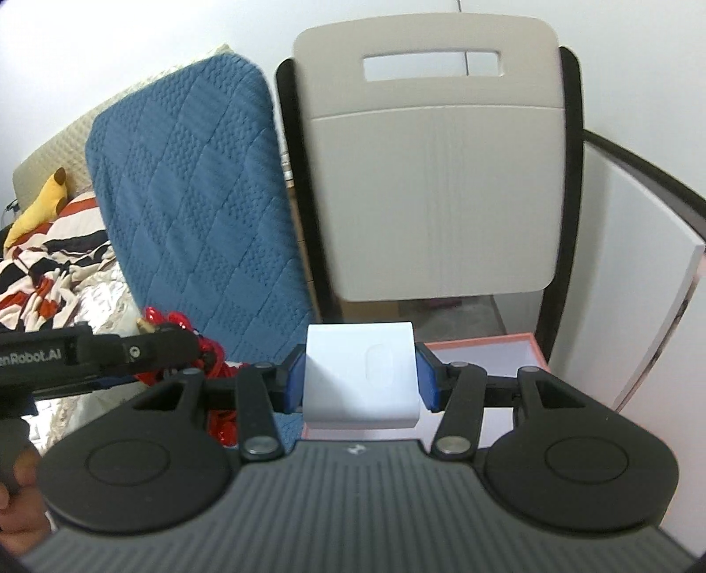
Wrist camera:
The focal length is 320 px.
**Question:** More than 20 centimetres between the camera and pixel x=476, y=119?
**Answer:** yes

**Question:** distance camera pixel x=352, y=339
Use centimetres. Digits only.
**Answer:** 13.4

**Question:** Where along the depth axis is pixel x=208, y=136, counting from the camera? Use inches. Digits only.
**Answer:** 13.2

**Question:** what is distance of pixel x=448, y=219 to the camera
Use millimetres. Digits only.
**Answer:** 354

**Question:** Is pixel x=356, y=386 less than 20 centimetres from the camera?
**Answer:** yes

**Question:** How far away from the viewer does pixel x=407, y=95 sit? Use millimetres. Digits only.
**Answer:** 291

